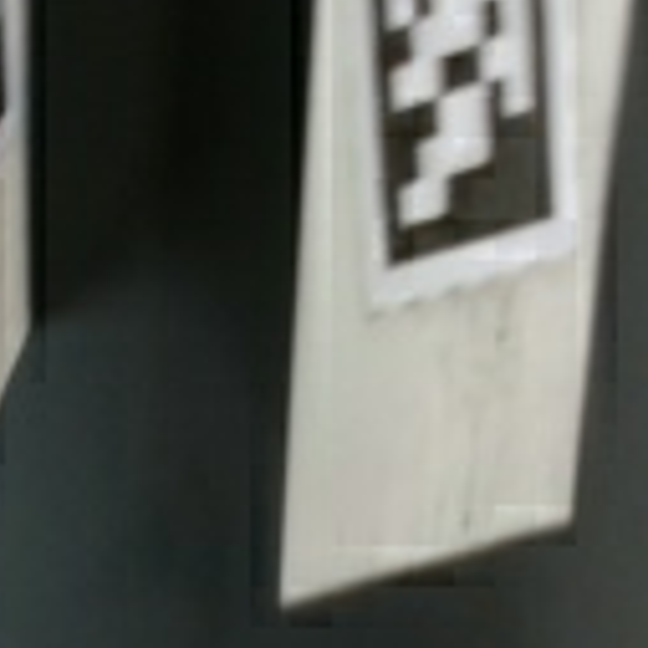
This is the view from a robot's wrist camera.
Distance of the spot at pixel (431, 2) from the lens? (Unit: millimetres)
90
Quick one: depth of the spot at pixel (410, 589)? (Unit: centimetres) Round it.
13
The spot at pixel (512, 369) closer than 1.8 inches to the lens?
no
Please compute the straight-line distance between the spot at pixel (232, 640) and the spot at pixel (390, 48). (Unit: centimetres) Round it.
7
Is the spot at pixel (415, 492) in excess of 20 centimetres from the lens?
no
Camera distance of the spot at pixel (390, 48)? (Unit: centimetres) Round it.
9
